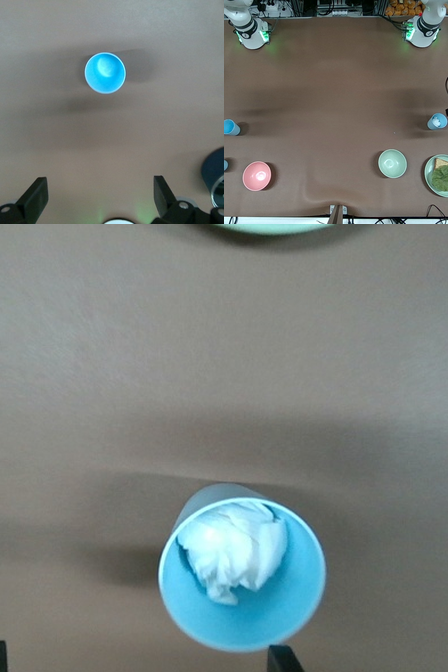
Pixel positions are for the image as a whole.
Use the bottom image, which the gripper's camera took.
### Edge to edge, how wide is the filled cup @ (242, 566)? Measure in cm.
About 9.2 centimetres

### the depth at the filled cup @ (242, 566)? Measure in cm.
About 24.8 centimetres

